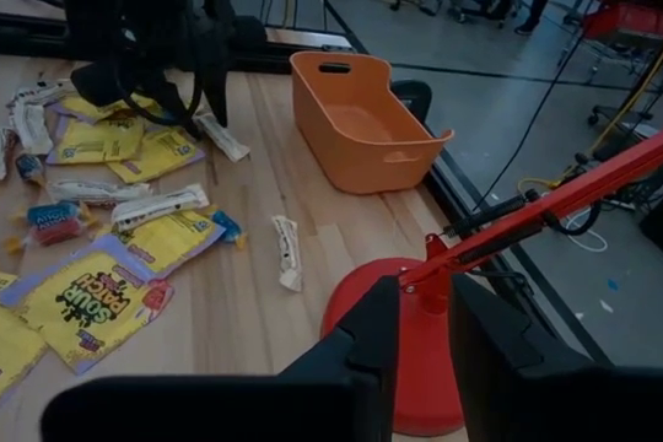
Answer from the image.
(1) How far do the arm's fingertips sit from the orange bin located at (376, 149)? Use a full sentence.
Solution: The gap from the gripper tips to the orange bin located at (376, 149) is around 29.9 cm.
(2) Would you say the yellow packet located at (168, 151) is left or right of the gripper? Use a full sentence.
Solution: The side of the gripper that the yellow packet located at (168, 151) is on is the left.
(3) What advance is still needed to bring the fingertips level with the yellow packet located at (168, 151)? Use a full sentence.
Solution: The along-axis distance from the fingertips to the yellow packet located at (168, 151) works out to 31.2 cm.
